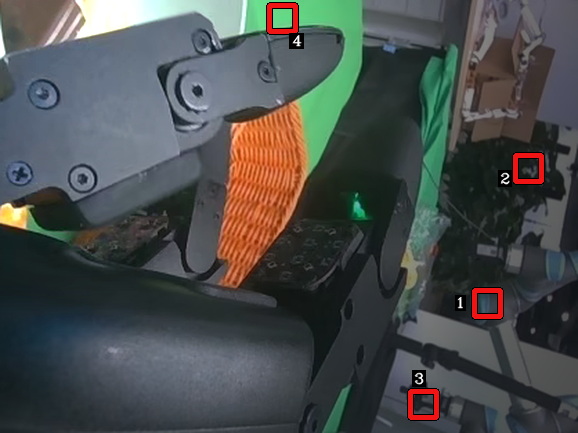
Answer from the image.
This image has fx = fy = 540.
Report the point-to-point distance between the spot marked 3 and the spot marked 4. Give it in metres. 1.25 m
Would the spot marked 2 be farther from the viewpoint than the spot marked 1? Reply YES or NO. YES
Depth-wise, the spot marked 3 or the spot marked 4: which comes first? the spot marked 4
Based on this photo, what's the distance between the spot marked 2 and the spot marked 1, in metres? 3.35 m
